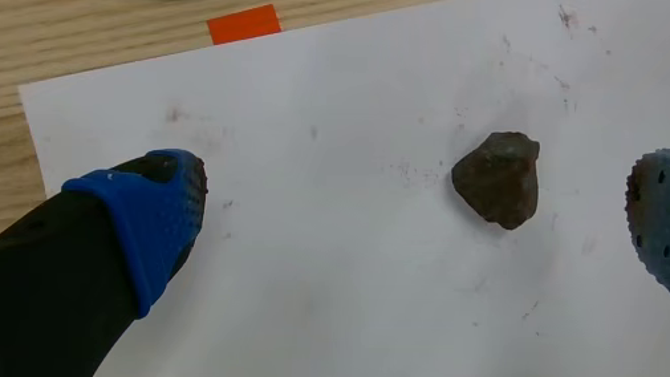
the stone seen at x=494, y=177 width across:
1.0 in
lens-to-stone seen at x=494, y=177 distance:
5.7 in
